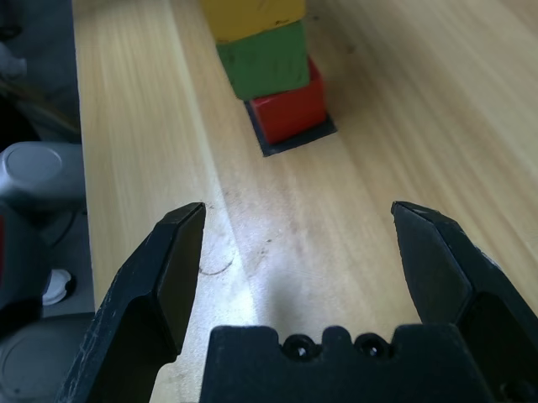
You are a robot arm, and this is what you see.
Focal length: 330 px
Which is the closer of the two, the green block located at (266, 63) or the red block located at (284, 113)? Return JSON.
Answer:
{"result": "green block"}
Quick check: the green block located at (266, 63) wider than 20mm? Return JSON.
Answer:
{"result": true}
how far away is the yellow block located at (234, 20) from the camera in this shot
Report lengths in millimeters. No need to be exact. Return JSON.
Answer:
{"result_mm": 134}
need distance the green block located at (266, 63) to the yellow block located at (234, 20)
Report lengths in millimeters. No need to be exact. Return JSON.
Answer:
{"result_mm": 26}
